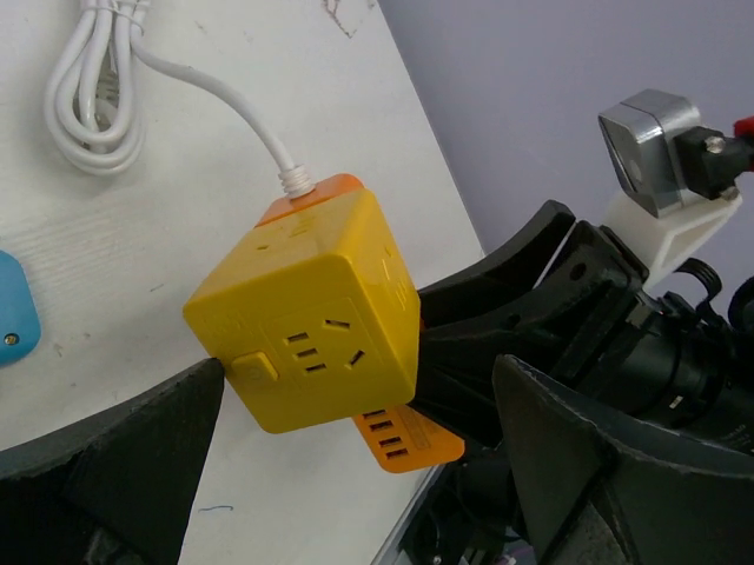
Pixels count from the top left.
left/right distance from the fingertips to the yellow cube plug 1.4 centimeters left
